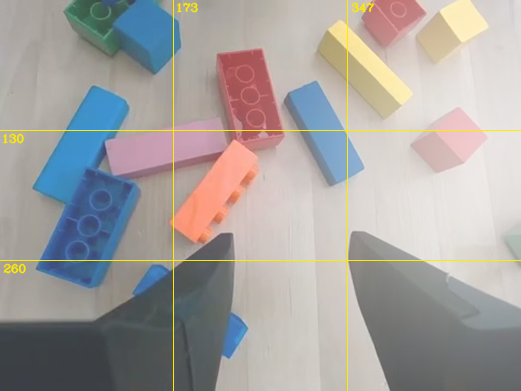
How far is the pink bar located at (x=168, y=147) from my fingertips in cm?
14 cm.
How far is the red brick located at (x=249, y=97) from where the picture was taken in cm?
24 cm.
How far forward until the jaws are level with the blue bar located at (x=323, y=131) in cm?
15 cm.
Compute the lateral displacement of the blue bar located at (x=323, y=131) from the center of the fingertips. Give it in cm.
Right 4 cm.
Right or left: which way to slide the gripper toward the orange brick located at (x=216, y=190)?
Left.
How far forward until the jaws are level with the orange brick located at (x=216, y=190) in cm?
10 cm.
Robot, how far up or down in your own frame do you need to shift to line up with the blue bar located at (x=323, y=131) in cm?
Up 1 cm.
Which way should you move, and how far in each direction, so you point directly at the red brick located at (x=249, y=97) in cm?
Left 1 cm and up 3 cm.
